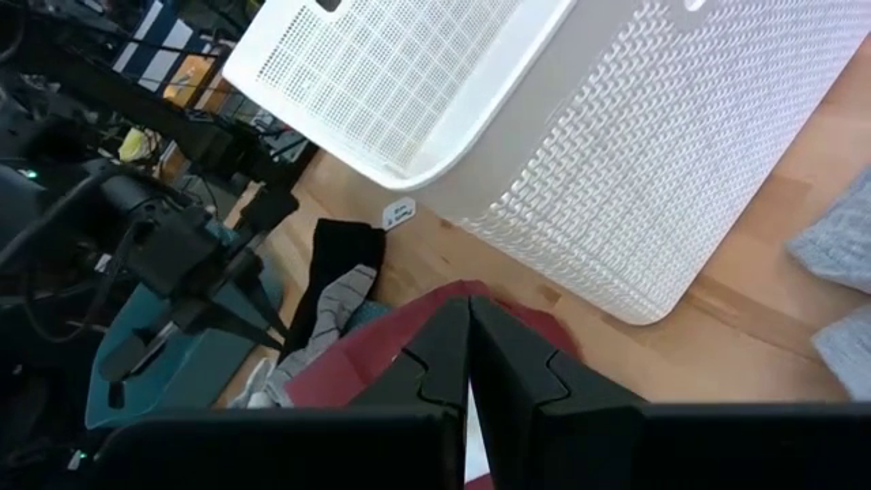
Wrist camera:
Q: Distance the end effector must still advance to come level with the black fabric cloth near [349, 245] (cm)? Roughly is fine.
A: 37 cm forward.
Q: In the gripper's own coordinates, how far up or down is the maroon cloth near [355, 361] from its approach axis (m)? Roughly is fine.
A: In the gripper's own frame, the vertical correction needed to align with the maroon cloth near [355, 361] is 0.14 m down.
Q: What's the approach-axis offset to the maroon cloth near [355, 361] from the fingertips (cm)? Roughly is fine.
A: 18 cm ahead.
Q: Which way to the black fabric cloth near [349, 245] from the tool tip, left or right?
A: Going by the photo, left.
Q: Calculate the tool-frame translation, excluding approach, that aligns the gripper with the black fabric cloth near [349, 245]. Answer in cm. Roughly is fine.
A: It's 11 cm to the left and 12 cm down in the gripper's frame.
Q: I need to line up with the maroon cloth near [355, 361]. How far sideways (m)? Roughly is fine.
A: Maybe 0.07 m to the left.
